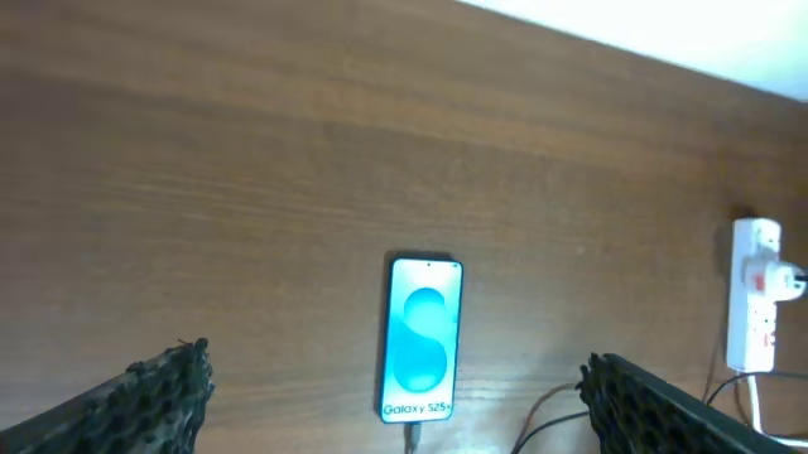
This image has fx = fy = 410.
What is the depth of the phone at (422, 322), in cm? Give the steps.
True size ≈ 15.5 cm
Opposite edges: (415, 420), (427, 260)
Apparent size = √((427 - 415)² + (420 - 260)²) = 160 px
Depth = focal length × true size / apparent size = 410 × 15.5 / 160 = 39.7 cm
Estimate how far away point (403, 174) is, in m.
0.402
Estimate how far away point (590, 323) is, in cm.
47.6
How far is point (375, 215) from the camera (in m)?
0.392
